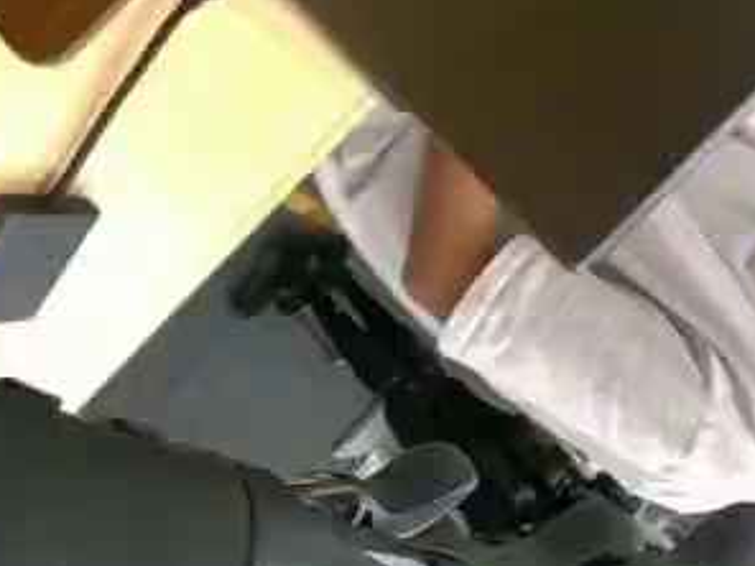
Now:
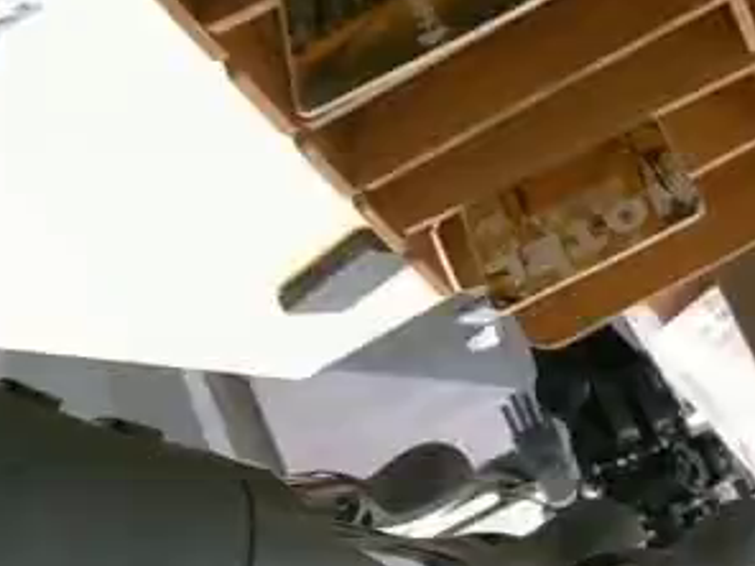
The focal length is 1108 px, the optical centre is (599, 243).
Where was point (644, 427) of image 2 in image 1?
[537, 487]
